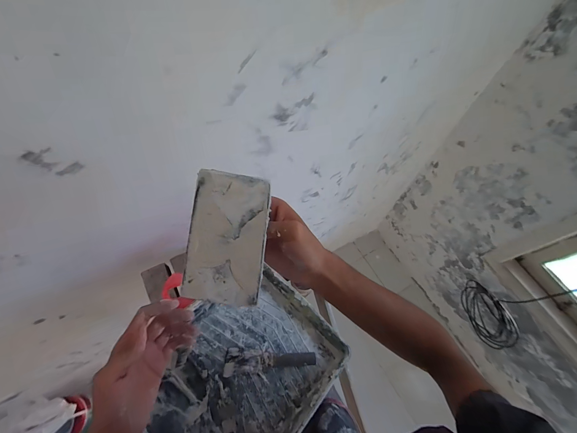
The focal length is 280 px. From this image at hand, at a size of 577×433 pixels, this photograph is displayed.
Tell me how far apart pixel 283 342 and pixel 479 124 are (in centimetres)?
100.0

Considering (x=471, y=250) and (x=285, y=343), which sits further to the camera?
(x=471, y=250)

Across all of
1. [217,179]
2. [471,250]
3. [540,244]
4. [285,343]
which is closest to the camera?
[217,179]

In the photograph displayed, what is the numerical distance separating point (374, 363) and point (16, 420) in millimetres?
1355

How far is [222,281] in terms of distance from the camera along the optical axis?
10.66 inches

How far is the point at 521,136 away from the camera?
884 mm

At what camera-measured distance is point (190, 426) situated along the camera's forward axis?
1.508 ft

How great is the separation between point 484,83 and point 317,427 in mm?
1096

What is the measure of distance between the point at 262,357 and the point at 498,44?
3.382 ft

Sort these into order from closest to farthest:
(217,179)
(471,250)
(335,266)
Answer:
(217,179), (335,266), (471,250)

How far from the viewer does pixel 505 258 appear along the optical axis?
3.875 feet

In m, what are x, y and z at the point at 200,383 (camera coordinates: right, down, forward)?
(-0.158, 0.299, 0.493)

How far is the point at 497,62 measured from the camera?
837 millimetres

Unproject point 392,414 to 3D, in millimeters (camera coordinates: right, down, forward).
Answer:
(290, 551, 767)

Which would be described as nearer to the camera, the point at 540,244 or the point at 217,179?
the point at 217,179

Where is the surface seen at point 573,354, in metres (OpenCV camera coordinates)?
(1.110, 0.538, 1.072)

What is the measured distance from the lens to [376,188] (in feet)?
3.99

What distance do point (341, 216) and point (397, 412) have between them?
0.74 meters

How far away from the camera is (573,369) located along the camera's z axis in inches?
42.64

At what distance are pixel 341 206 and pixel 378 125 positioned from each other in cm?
48.3

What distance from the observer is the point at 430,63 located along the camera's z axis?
2.168 ft

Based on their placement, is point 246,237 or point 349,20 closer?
point 246,237

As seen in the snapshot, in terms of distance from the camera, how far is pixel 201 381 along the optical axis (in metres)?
0.49
